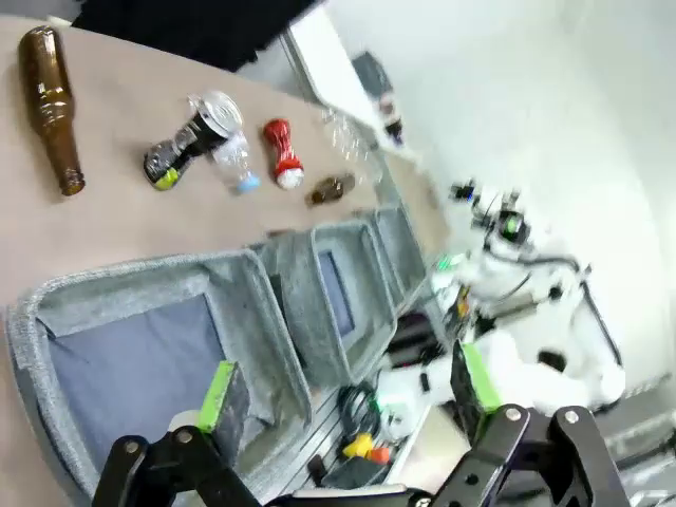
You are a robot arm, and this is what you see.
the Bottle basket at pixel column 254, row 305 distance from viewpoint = 446 mm.
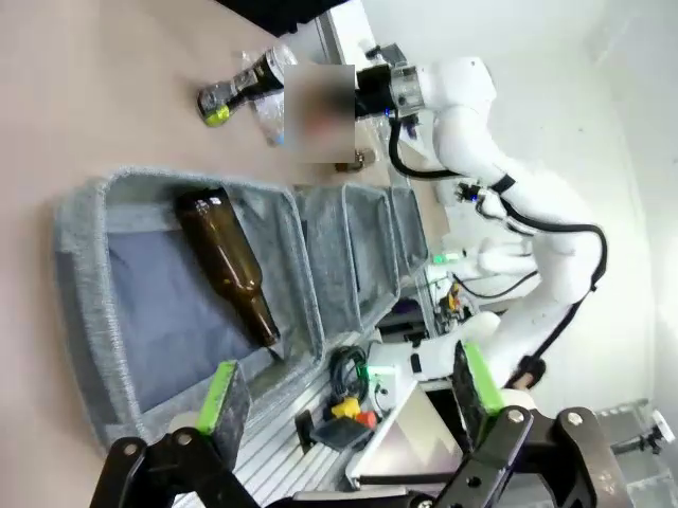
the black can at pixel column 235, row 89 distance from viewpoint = 415 mm.
